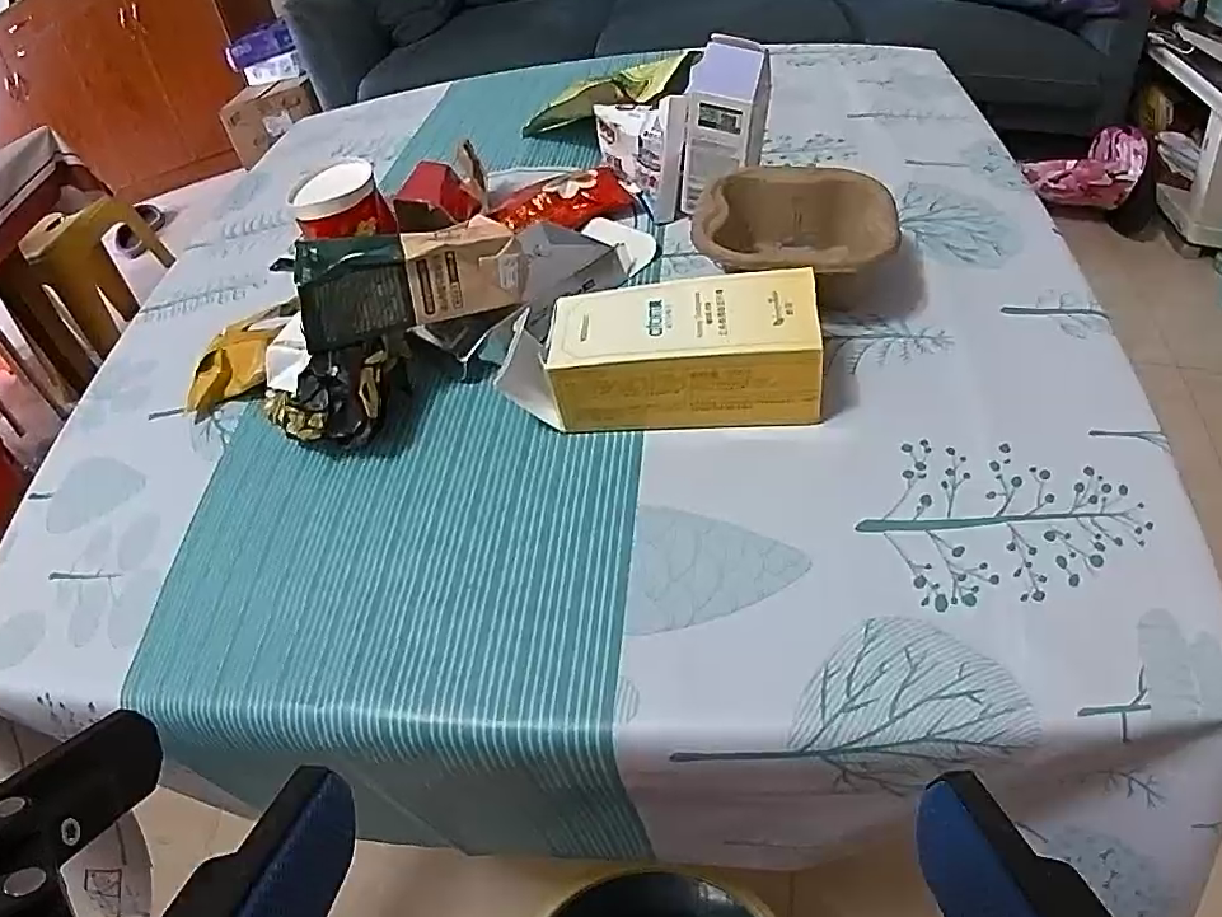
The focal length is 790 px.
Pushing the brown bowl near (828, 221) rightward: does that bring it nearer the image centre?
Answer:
No
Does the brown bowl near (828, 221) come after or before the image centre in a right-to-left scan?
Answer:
Before
